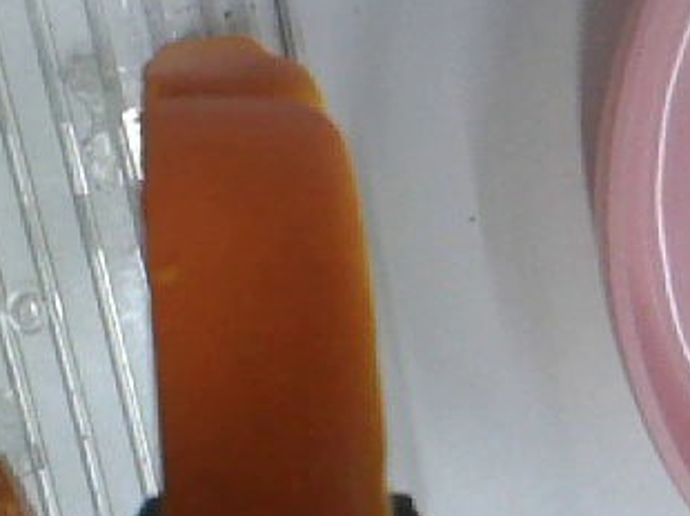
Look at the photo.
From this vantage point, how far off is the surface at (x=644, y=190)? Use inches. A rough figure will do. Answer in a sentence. The surface at (x=644, y=190) appears at a camera distance of 8 in.
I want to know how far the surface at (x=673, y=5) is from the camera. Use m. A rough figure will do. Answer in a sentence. Measured from the camera, the surface at (x=673, y=5) is 0.20 m away.
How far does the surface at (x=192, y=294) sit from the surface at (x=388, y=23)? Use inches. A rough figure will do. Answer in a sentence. Going straight from the surface at (x=388, y=23) to the surface at (x=192, y=294) covers 6 in.
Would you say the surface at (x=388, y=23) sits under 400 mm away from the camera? Yes
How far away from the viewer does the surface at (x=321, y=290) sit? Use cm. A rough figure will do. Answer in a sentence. The z-distance from the camera to the surface at (x=321, y=290) is 8 cm.
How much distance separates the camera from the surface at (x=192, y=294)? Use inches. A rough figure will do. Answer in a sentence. From where the picture was taken, the surface at (x=192, y=294) is about 3 in away.
